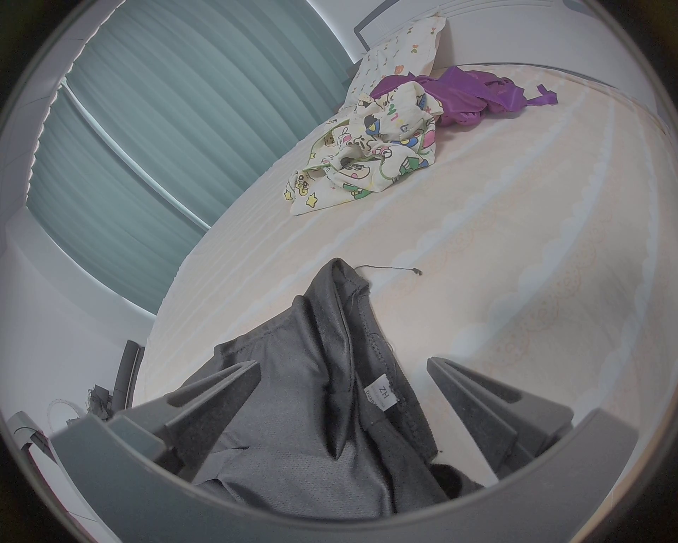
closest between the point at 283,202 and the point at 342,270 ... point at 342,270
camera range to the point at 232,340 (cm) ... 18.6
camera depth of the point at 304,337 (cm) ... 13.4
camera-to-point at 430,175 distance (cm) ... 17.9
